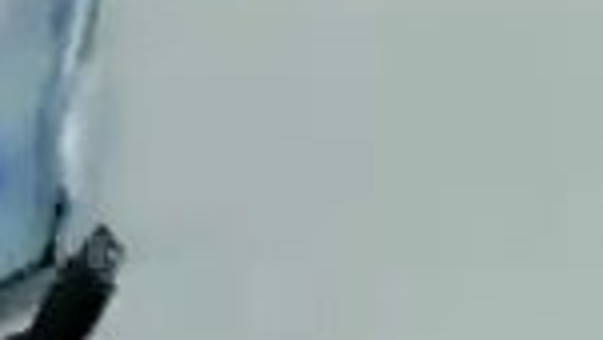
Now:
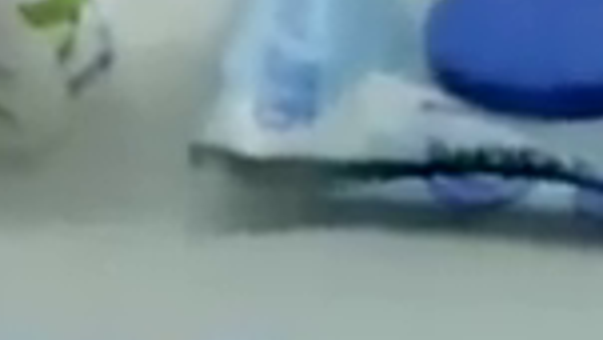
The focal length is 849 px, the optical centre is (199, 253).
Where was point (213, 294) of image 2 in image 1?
out of view
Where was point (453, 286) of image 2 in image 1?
out of view
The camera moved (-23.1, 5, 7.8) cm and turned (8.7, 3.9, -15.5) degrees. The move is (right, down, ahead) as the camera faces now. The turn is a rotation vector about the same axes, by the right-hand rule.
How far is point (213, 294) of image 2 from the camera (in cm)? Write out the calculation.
In image 1: out of view, so can't triangulate
Estimated depth ≈ 17.5 cm
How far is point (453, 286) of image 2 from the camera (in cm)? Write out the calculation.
In image 1: out of view, so can't triangulate
Estimated depth ≈ 15.7 cm
